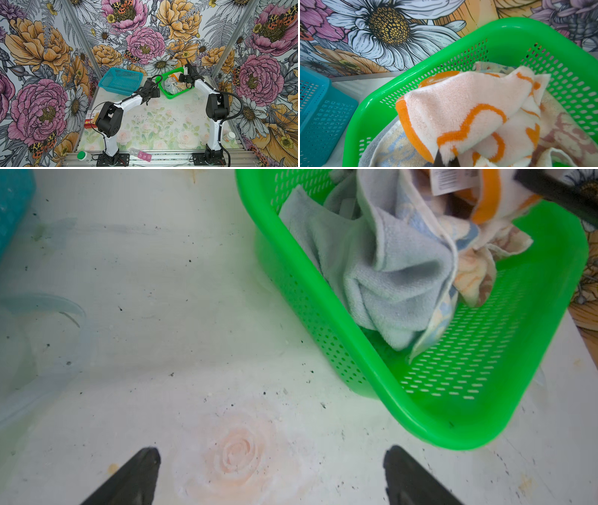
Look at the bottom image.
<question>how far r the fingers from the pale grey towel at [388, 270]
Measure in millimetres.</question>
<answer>I estimate 147 millimetres.</answer>
